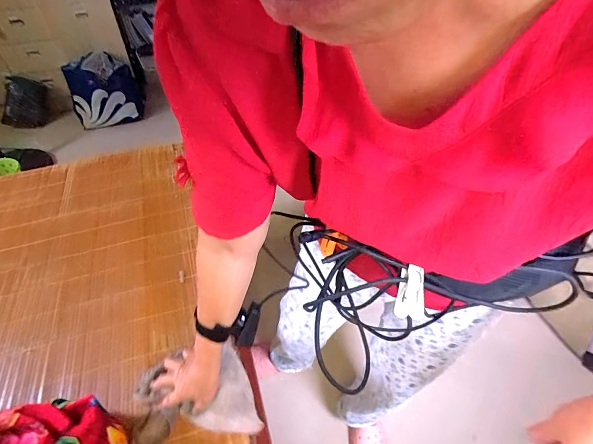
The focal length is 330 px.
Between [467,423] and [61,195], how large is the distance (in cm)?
142.3

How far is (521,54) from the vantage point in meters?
0.185

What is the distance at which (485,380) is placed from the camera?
1124 millimetres

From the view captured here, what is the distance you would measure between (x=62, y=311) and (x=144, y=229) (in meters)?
0.276

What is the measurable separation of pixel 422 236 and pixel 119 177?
958 millimetres

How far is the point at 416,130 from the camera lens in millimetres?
224

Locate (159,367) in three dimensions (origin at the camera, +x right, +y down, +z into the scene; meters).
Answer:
(-0.264, 0.279, 0.613)

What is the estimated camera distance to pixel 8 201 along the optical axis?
3.047ft

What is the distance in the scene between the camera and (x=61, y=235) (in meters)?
0.847

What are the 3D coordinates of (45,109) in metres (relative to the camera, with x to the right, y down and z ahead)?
(-1.681, -0.755, 2.063)

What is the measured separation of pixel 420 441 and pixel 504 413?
0.855ft

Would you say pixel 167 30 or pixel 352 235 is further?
pixel 352 235

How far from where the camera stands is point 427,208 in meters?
0.279

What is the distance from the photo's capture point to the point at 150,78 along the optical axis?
217.7cm

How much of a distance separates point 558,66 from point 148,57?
256.7 cm

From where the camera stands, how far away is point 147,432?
54.6cm

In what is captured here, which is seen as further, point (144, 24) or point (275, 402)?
point (144, 24)

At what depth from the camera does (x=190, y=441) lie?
54.7 cm

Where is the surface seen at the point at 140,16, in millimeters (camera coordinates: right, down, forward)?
(-1017, -1333, 2060)

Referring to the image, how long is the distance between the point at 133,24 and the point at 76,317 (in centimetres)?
208.9

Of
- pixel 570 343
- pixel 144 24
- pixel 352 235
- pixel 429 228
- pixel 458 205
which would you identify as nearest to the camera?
pixel 458 205

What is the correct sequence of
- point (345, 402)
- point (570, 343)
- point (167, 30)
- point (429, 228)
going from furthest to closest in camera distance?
point (570, 343)
point (345, 402)
point (429, 228)
point (167, 30)
